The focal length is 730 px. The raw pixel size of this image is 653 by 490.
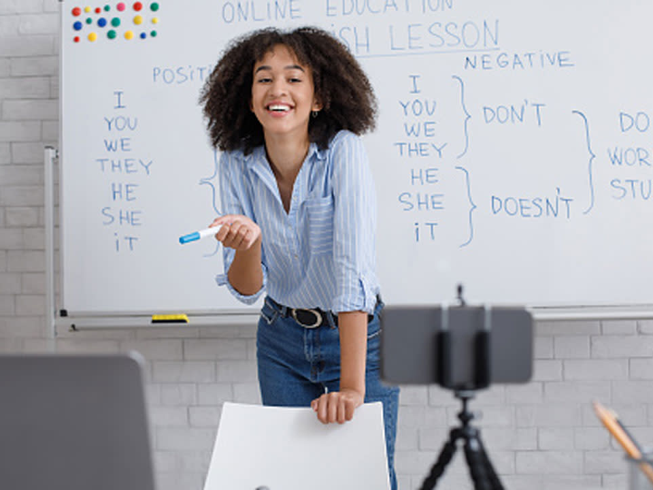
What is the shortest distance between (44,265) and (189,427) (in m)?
0.81

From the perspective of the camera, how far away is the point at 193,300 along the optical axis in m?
2.45

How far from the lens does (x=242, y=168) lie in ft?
4.53

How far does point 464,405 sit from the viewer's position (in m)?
0.60

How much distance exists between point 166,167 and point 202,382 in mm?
785

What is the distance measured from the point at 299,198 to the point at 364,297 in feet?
0.79

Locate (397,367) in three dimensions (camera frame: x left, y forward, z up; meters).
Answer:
(-0.05, 0.57, -0.09)

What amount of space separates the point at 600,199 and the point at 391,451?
143cm

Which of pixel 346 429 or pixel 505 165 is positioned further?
pixel 505 165

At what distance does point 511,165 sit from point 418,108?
0.35 metres

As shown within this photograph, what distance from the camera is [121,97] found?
252 centimetres

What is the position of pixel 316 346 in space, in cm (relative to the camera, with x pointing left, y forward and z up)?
(2, 132, -18)

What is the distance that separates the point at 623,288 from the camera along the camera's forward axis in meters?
2.31

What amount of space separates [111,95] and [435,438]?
164cm

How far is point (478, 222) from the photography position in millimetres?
2365

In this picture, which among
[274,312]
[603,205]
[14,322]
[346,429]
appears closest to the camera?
[346,429]

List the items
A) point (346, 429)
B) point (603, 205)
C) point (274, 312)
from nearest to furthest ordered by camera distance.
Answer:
point (346, 429) < point (274, 312) < point (603, 205)

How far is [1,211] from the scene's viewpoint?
9.09 ft

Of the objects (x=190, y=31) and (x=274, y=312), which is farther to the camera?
(x=190, y=31)

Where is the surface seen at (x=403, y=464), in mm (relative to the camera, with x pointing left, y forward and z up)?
(-271, 2594, -776)

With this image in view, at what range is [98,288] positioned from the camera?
2492 mm

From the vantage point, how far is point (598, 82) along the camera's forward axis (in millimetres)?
2361

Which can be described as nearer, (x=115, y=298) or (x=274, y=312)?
(x=274, y=312)
